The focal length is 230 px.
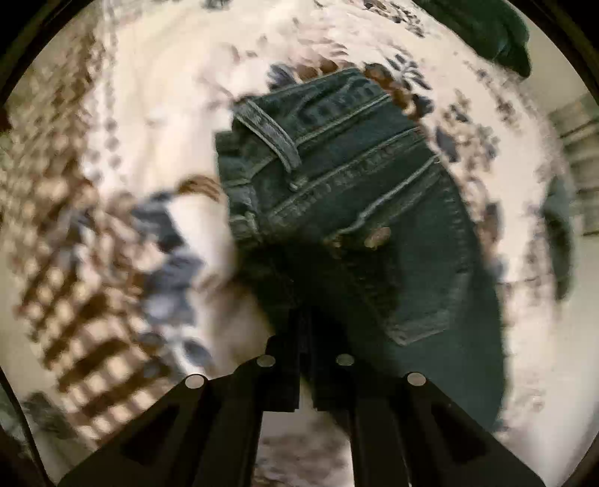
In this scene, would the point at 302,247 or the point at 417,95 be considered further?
the point at 417,95

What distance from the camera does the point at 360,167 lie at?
126 mm

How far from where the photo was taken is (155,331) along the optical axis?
0.118 meters

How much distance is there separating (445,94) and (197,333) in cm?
37.7

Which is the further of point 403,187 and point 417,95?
point 417,95

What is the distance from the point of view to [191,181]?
13.2cm

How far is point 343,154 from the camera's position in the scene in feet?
0.407

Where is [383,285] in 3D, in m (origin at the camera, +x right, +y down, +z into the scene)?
(0.053, 0.019, 0.138)

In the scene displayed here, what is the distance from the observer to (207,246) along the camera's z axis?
0.132 metres

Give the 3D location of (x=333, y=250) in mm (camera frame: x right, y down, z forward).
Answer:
(18, -2, 129)

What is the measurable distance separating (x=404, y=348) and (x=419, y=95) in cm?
26.2

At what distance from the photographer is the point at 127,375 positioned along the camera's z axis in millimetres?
106

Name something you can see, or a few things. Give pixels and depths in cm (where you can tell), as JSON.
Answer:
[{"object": "back pocket", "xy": [416, 295], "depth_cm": 14.4}, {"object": "dark green cloth", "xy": [498, 29]}]

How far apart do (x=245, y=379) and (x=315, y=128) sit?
0.417 ft

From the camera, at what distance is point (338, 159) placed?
0.405 ft

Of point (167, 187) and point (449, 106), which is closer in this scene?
point (167, 187)

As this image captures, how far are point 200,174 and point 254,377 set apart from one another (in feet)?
0.413

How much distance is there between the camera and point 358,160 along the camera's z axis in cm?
12.6
